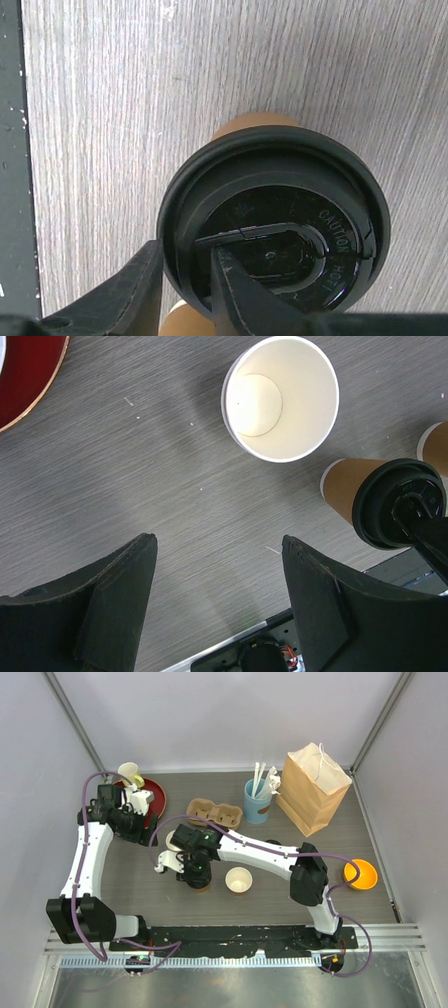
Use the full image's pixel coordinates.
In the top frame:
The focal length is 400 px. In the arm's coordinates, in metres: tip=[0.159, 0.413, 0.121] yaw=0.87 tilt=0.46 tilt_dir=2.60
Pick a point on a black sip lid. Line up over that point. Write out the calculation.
Black sip lid: pixel (291, 239)
Spot straight below the gripper: (184, 255)
Gap right in the picture: about 0.040 m
Gap up in the picture: about 0.009 m
Picture right, in the arm's axes = (cos(yaw), sin(yaw)) = (cos(0.87), sin(0.87)) = (0.645, 0.764)
Picture up, in the arm's axes = (-sin(yaw), cos(yaw)) = (-0.764, 0.645)
Move = gap right * picture right + gap up * picture up = 0.040 * (0.645, 0.764) + 0.009 * (-0.764, 0.645) = (0.019, 0.036) m
Goal = tip + move = (0.159, 0.413) + (0.019, 0.036) = (0.178, 0.449) m
Length of the move = sqrt(0.019^2 + 0.036^2) = 0.041 m
Lined up already (within 0.02 m)? 0.041 >= 0.02, so no
